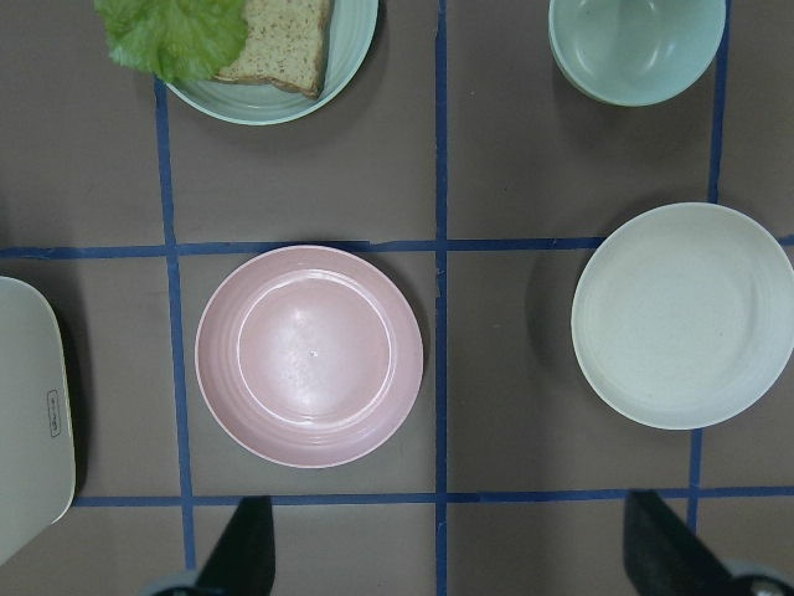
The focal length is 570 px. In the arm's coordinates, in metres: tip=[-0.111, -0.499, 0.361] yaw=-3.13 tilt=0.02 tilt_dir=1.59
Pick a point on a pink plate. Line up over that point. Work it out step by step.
Pink plate: at (310, 340)
Where the gripper would land: (414, 312)
Offset right in the image ~ -0.096 m
Offset up in the image ~ -0.026 m
Image right, in the arm's axes = (cos(yaw), sin(yaw)) = (cos(-3.13), sin(-3.13)) = (-1.000, -0.012)
Image up, in the arm's axes = (-sin(yaw), cos(yaw)) = (0.012, -1.000)
Move = offset right * image right + offset up * image up = -0.096 * (-1.000, -0.012) + (-0.026) * (0.012, -1.000) = (0.096, 0.027) m
New position = tip + move = (-0.111, -0.499) + (0.096, 0.027) = (-0.015, -0.472) m
Distance to move = sqrt(0.096**2 + 0.027**2) = 0.100 m
Already lined up (within 0.02 m)? 0.100 >= 0.02, so no
